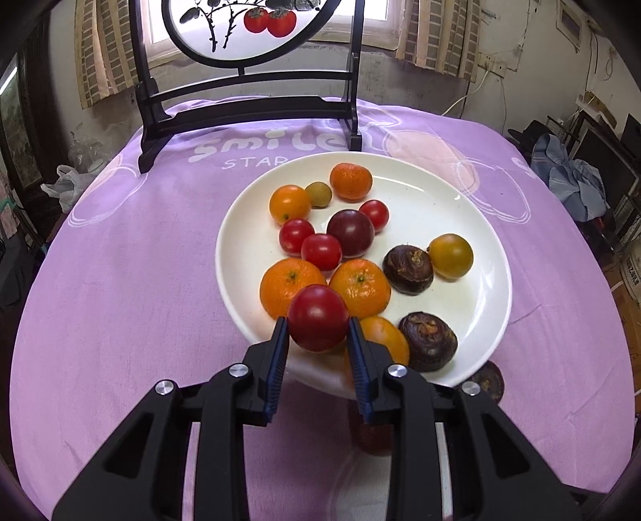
Pick the farther one: the held red tomato located at (318, 316) or the white plate located at (486, 304).
(A) the held red tomato
(B) the white plate
B
Estimate depth: the spot at pixel (356, 329).
(A) 105 mm
(B) 194 mm
(C) 358 mm
A
Checking: how far is the spot at pixel (397, 91) from my camera right now?
(A) 805 mm
(B) 1717 mm
A
How much distance lies between the white plate located at (486, 304) and the held red tomato located at (318, 316), point to point?
(A) 83 mm
(B) 158 mm
B
I need the depth offset of the spot at pixel (337, 178) relative to the spot at pixel (183, 378), please.
(A) 87 mm
(B) 61 mm
A
How far apart are the spot at pixel (397, 91) and the spot at pixel (290, 437) in real space, point to point?
(A) 2094 mm
(B) 606 mm
(C) 1127 mm
C
is the spot at pixel (289, 454) more distant from the lens than the spot at pixel (235, 275)
(A) Yes
(B) No
B
